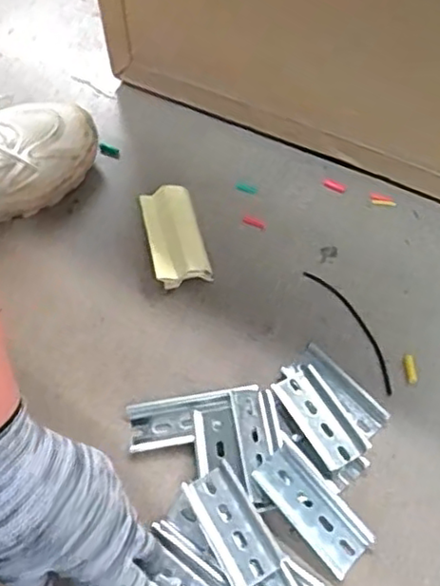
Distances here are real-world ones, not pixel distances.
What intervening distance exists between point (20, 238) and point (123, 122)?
0.550 ft

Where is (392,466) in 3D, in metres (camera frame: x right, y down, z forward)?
(0.121, 0.122, 0.460)

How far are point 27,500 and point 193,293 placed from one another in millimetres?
236

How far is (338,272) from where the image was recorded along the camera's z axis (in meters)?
0.546

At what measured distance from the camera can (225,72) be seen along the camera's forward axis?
59.6cm

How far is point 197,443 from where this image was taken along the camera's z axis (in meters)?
0.468

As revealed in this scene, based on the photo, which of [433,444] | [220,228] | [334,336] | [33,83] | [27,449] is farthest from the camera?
[33,83]

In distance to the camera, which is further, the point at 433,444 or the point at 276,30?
the point at 276,30

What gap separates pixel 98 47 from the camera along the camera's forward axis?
74.2cm

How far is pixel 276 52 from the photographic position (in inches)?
21.78

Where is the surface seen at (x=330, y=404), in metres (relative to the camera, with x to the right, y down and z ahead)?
(0.081, 0.082, 0.482)

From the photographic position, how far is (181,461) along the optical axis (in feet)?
1.540

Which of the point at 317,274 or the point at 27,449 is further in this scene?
the point at 317,274

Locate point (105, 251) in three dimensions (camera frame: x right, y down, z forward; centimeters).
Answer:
(-10.0, -3.7, 57.6)

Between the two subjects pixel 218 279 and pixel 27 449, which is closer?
pixel 27 449

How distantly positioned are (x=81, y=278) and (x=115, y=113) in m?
0.205

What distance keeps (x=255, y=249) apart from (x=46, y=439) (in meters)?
0.253

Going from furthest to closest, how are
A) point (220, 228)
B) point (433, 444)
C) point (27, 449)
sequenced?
point (220, 228), point (433, 444), point (27, 449)

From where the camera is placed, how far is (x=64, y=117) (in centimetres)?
59.0

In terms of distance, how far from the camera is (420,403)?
485mm

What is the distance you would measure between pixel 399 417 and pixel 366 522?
0.268 feet

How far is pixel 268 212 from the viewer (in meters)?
0.581

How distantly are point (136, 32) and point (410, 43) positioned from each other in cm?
26.3
